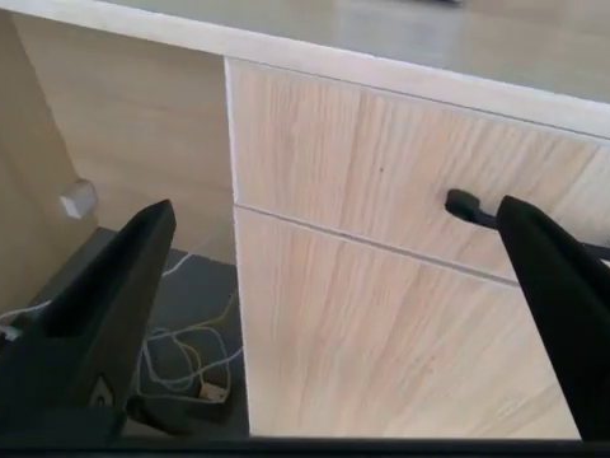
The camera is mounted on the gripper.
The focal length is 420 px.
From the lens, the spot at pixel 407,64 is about 24.8 centimeters away.
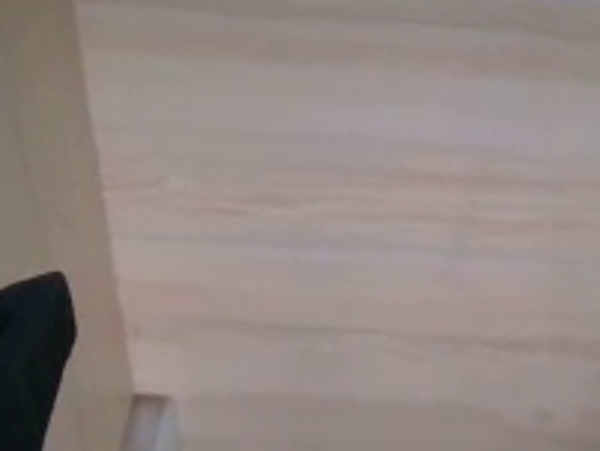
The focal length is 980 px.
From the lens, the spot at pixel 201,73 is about 78.5 centimeters away.
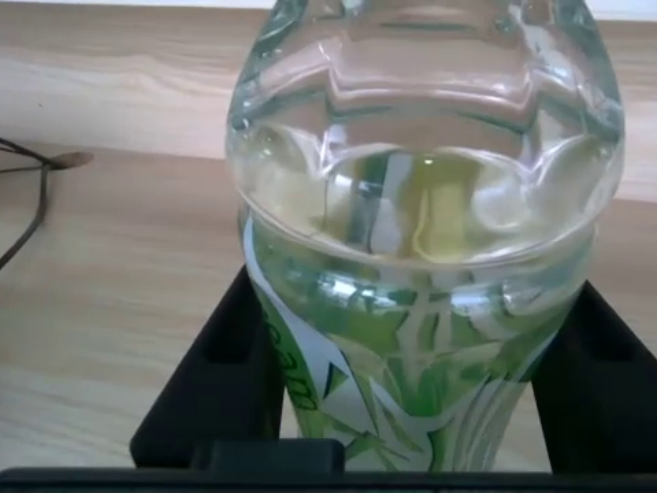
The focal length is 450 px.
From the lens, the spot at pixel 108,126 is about 50.5 centimeters away.
